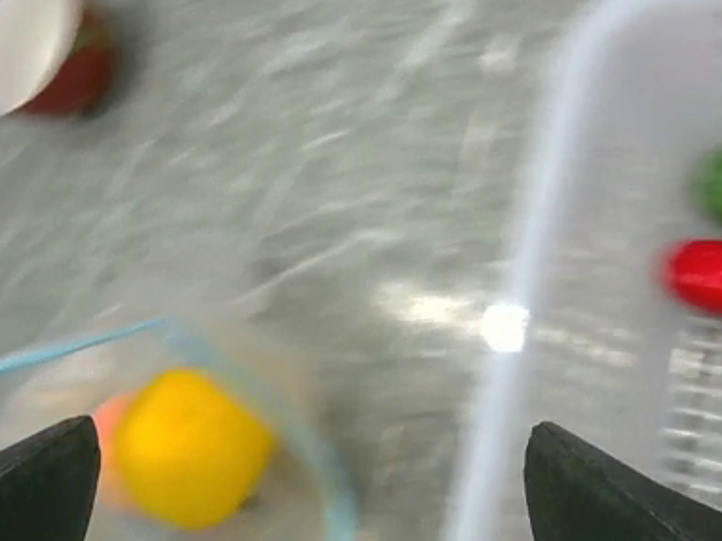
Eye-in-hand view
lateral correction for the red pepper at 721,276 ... 15.3 centimeters right
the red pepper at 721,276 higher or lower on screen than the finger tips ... higher
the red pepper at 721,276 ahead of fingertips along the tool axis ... 12.3 centimeters
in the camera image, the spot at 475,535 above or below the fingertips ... below
